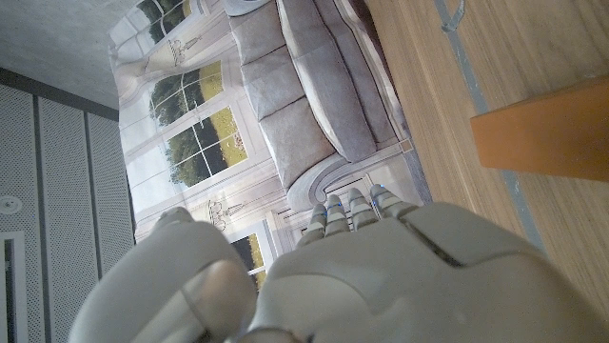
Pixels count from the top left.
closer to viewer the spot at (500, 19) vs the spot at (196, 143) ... the spot at (500, 19)
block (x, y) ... (544, 131)
